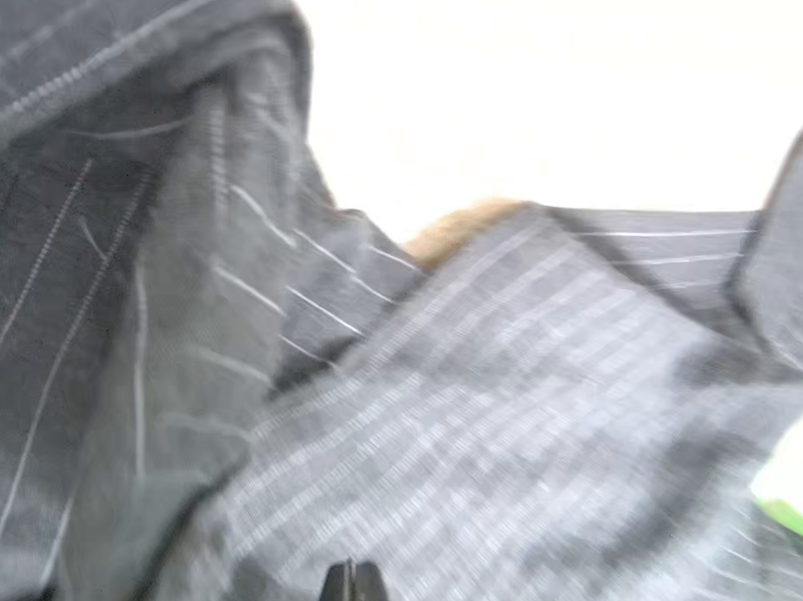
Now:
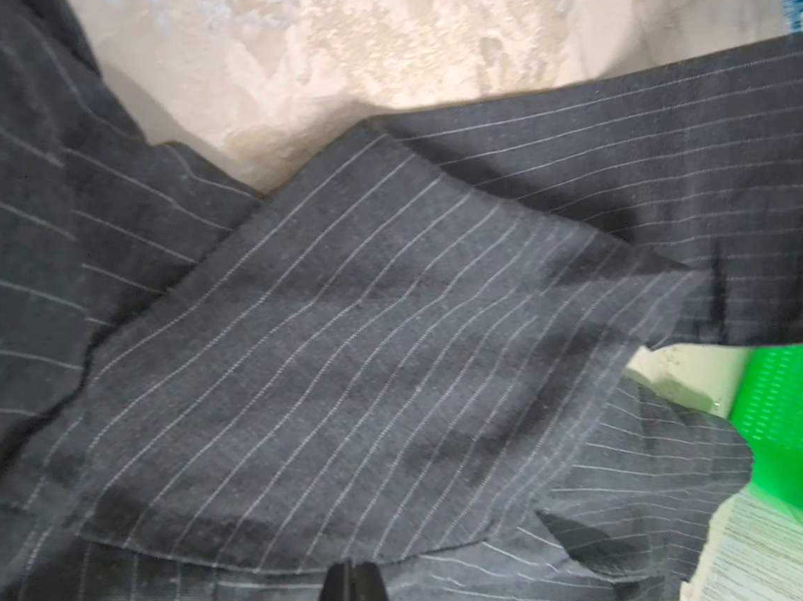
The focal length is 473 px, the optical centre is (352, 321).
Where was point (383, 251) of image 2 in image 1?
[530, 337]
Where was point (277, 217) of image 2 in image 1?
[438, 295]
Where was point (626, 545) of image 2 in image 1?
out of view
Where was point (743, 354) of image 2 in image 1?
out of view
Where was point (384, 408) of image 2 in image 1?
[507, 497]
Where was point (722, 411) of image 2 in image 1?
out of view
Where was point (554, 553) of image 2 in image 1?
out of view
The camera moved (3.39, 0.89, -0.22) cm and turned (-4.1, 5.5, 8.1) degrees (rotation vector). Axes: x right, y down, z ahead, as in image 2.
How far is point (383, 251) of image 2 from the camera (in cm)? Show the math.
Same point in image 1: (530, 337)
Lens distortion: small
Without the rotation = (530, 337) rotated by (4.1, -5.5, -8.1) degrees = (478, 282)
Disparity in x = 478 - 383 = 95 px
Pixels from centre = 478 - 352 = 126 px
Depth = (focal length * move right - pixels from centre * move ahead) / disparity = (473 * 3.39 - 126 * (-0.22)) / 95 = (1603.47 - (-27.72)) / 95 = 1631.19 / 95 = 17.2 cm
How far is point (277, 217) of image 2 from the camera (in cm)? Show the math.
Same point in image 1: (438, 295)
Lens distortion: small
Without the rotation = (438, 295) rotated by (4.1, -5.5, -8.1) degrees = (385, 253)
Disparity in x = 385 - 277 = 108 px
Pixels from centre = 385 - 352 = 33 px
Depth = (focal length * move right - pixels from centre * move ahead) / disparity = (473 * 3.39 - 33 * (-0.22)) / 108 = (1603.47 - (-7.26)) / 108 = 1610.73 / 108 = 14.9 cm
